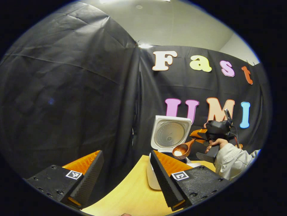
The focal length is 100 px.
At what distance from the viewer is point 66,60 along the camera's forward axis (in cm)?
21.7

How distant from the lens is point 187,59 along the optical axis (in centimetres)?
78.4

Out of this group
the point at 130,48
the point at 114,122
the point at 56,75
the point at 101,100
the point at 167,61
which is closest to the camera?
the point at 56,75

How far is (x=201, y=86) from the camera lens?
0.73 metres

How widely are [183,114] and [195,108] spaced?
4.86 inches

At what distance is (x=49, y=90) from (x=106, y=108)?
0.32 m

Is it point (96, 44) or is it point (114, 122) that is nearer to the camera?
point (96, 44)

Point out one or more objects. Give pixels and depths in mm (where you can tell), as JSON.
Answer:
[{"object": "open rice cooker", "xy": [169, 135], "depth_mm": 553}, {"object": "wooden spoon", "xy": [183, 149]}]

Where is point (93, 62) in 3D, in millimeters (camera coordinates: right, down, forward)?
(-212, -234, 336)

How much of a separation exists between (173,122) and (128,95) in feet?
1.46

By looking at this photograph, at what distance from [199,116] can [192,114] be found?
0.07 m

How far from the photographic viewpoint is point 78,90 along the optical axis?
0.959 ft

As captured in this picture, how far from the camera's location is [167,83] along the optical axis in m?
0.86

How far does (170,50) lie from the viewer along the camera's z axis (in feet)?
2.82

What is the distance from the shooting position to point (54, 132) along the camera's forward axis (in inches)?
7.94

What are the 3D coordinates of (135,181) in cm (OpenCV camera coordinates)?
(-1.7, 44.6, 37.1)

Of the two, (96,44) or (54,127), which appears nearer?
(54,127)

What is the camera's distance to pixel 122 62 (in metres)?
0.63
